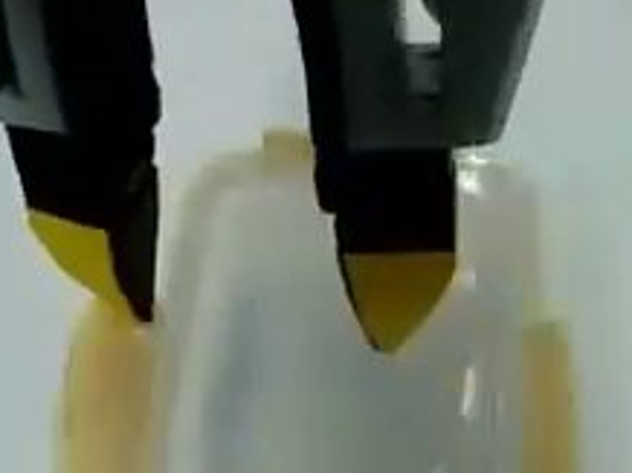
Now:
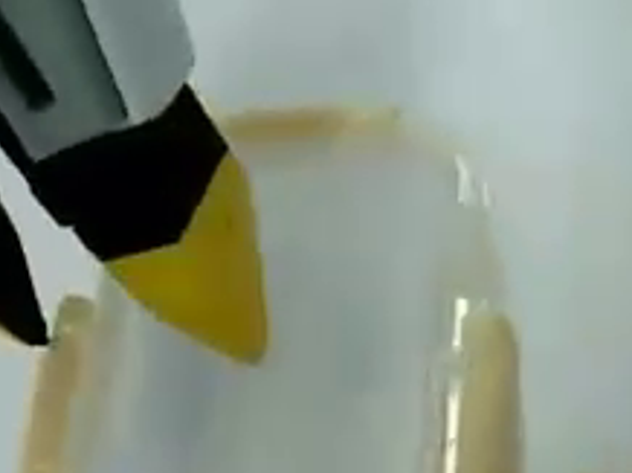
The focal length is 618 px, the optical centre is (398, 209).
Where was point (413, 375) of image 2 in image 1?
[457, 373]
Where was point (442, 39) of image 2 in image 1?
hidden
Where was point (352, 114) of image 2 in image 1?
hidden
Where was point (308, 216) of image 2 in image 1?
hidden
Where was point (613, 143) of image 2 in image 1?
[630, 169]
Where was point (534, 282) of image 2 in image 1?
[564, 291]
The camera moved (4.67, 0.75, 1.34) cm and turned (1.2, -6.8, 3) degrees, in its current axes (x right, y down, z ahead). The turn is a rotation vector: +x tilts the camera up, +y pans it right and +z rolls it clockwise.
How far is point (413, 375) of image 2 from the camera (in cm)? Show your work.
Match in image 1: (457, 373)
Lens distortion: small
Corrected for the turn = (457, 373) rotated by (-1.2, 6.8, -3) degrees = (542, 385)
Disparity in x = 542 − 413 = 129 px
Pixels from centre = 542 − 398 = 144 px
Depth = (focal length × move right − pixels from centre × move ahead) ÷ disparity = (618 × 4.67 − 144 × 1.34) ÷ 129 = (2886.06 − 192.96) ÷ 129 = 2693.1 ÷ 129 = 20.9 cm
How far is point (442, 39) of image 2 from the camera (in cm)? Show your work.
Match in image 1: hidden, so can't triangulate
Depth ≈ 27.3 cm
